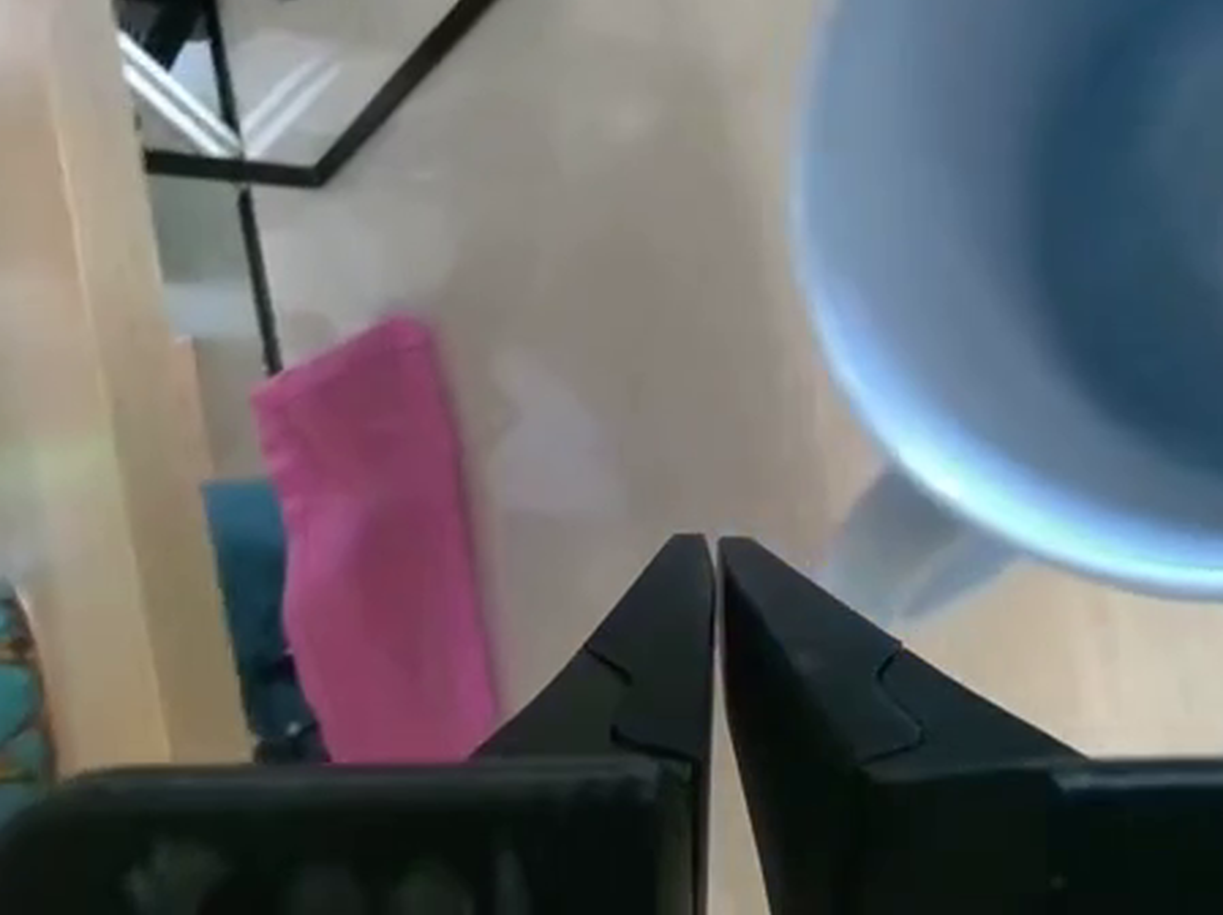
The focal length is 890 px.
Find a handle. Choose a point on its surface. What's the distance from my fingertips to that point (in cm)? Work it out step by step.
Where the fingertips would meet: at (732, 578), depth: about 10.9 cm
Handle: at (911, 559), depth: about 20.3 cm
Ahead = object depth - fingertip depth = 20.3 - 10.9 = 9.4 cm
Right of the fingertips: about 5.0 cm
Down from the fingertips: about 1.2 cm
Distance = sqrt(ahead^2 + right^2 + down^2) = sqrt(9.4^2 + 5.0^2 + 1.2^2) = 10.7 cm
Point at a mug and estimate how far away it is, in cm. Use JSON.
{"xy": [1158, 170], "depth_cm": 15.9}
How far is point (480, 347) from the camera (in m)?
0.32
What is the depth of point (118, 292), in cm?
14.7
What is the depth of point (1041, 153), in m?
0.16
